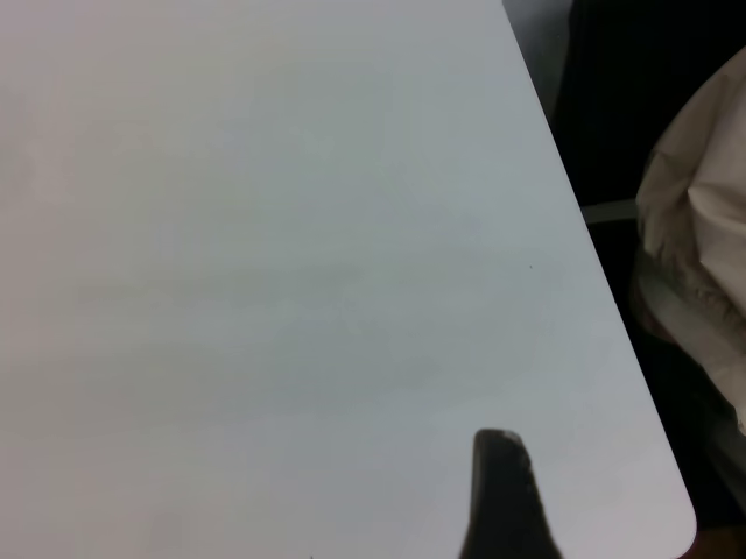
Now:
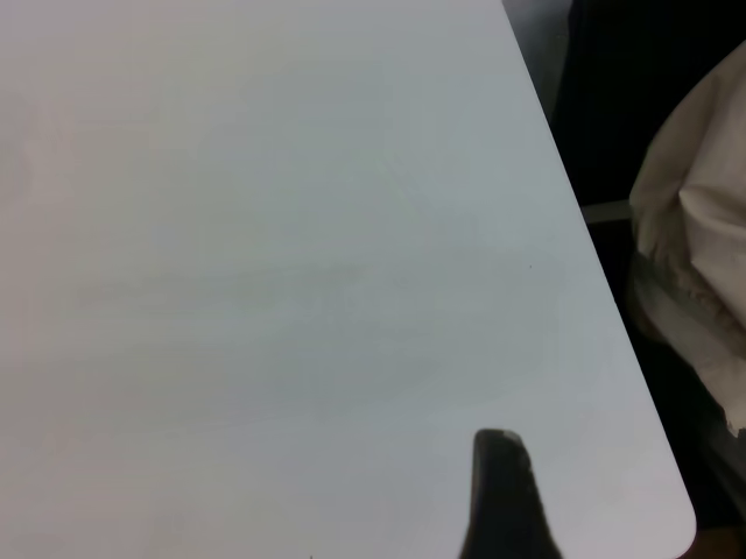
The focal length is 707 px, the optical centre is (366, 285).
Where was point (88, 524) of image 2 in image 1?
[90, 522]
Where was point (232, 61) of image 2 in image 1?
[236, 61]
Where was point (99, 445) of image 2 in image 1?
[102, 443]
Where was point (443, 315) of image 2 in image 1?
[444, 314]
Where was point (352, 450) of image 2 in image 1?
[352, 449]
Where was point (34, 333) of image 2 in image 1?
[38, 333]
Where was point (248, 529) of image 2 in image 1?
[248, 527]
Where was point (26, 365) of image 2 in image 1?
[30, 364]
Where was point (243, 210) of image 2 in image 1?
[245, 210]
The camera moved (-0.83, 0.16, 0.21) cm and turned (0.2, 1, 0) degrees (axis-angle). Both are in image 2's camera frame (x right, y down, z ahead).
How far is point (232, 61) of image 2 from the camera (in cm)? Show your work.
In image 1: (236, 61)
Lens distortion: small
Without the rotation = (236, 61) rotated by (-0.2, -1, 0) degrees = (223, 63)
Shift in x = 223 - 232 = -9 px, too small to triangulate
Depth: about 64.0 cm
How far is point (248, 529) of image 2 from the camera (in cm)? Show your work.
In image 1: (248, 527)
Lens distortion: small
Without the rotation = (248, 527) rotated by (-0.2, -1, 0) degrees = (235, 531)
Shift in x = 235 - 248 = -13 px
Pixels from centre = 235 - 366 = -131 px
Depth = (focal length * move right - pixels from centre * move ahead) / shift = (707 * (-0.83) - (-131) * 0.21) / (-13) = (-586.81 - (-27.51)) / (-13) = -559.3 / (-13) = 43.0 cm
